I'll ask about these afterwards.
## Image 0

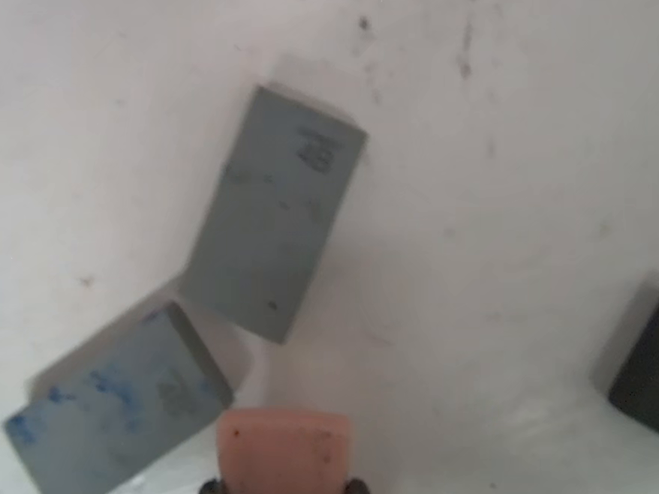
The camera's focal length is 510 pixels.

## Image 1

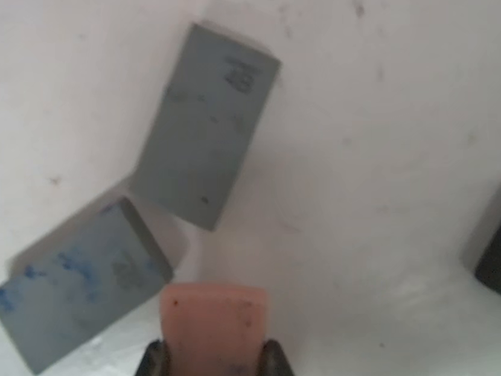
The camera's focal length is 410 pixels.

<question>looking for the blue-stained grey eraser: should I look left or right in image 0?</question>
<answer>left</answer>
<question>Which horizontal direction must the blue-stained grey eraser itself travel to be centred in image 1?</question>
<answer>right</answer>
